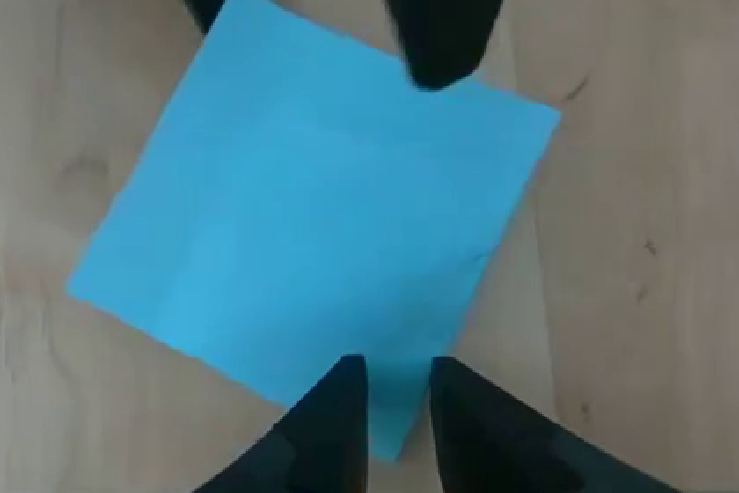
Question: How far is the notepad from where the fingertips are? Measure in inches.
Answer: About 1.4 in

